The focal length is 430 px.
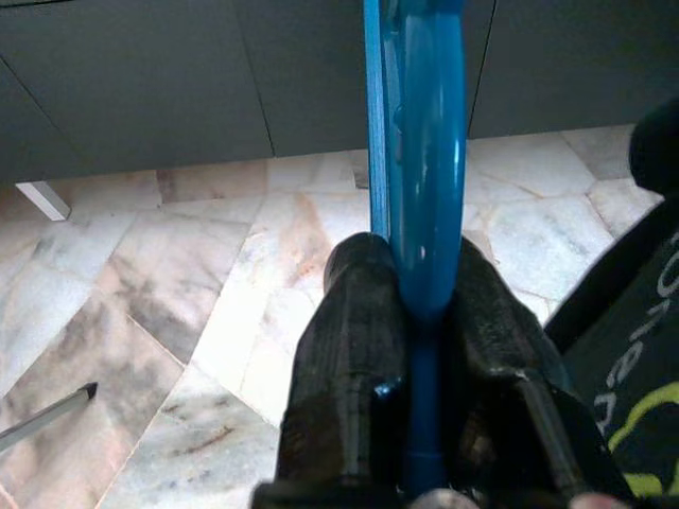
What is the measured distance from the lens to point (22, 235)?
3.641 ft

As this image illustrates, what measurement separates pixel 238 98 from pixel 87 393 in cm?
64.4

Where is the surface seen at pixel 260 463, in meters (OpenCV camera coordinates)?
(-0.136, 0.376, 0.741)

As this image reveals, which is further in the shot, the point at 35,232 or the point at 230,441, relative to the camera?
the point at 35,232

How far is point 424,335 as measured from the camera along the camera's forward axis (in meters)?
0.068

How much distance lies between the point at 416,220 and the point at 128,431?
912 mm

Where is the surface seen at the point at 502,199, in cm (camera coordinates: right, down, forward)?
(39.0, -11.8, 101.0)

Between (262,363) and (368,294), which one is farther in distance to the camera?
(262,363)

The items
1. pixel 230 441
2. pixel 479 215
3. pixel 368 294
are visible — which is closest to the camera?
pixel 368 294

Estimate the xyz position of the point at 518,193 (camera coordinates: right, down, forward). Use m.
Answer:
(0.431, -0.134, 1.015)

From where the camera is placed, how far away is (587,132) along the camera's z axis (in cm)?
110.5

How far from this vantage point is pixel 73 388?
0.858m

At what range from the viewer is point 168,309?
938mm

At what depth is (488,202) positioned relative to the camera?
101.0 cm

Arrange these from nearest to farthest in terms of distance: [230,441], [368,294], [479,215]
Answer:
[368,294]
[230,441]
[479,215]

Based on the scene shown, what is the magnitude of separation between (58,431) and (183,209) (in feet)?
1.820

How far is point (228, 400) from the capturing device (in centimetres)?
81.1

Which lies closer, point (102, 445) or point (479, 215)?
point (102, 445)

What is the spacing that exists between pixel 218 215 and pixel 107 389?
46.0cm

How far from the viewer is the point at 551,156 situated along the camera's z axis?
1072mm

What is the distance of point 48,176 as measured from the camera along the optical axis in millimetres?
878

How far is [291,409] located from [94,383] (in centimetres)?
96.4

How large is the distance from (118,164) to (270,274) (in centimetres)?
38.4
